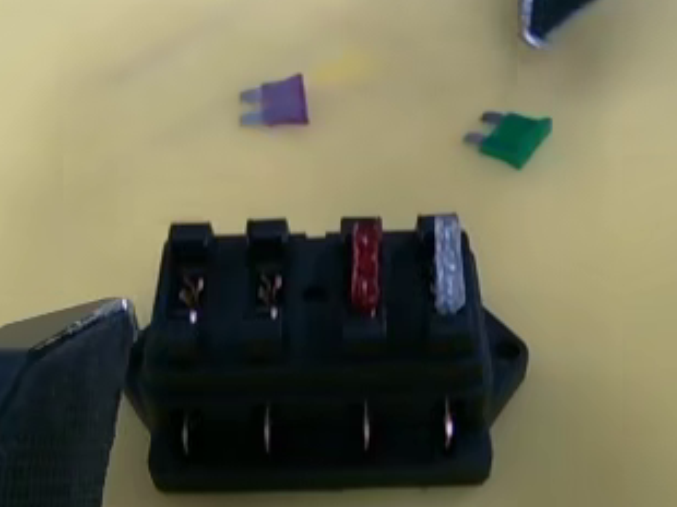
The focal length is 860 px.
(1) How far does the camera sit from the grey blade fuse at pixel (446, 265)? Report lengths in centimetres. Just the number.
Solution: 14.9
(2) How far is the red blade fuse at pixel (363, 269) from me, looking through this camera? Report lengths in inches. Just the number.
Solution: 5.8
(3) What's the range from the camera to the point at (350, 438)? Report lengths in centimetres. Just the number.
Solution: 15.2
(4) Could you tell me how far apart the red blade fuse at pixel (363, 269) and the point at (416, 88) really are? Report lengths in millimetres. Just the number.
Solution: 103
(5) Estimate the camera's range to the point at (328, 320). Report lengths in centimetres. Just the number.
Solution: 14.8
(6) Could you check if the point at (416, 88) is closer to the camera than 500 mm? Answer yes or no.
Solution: Yes
